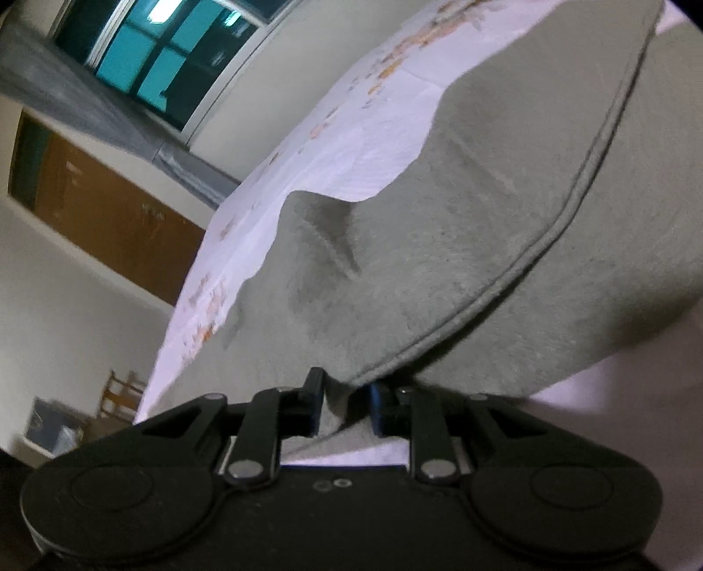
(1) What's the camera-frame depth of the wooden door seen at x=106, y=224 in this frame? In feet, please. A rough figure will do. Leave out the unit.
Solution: 6
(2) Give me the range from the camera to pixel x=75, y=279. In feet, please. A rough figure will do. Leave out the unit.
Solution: 6
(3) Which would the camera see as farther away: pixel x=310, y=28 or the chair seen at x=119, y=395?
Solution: chair seen at x=119, y=395
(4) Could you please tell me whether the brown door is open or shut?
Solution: It looks shut.
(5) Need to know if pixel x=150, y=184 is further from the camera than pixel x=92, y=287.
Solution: no
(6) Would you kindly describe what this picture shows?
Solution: A black two-fingered gripper is at a grey cloth lying on a pale sheet with a floral pattern, with a window, a curtain, a brown door and a chair in the background.
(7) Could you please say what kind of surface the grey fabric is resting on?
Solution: It is resting on a pale, flower-patterned sheet.
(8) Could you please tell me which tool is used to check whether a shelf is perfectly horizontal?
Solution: A spirit level.
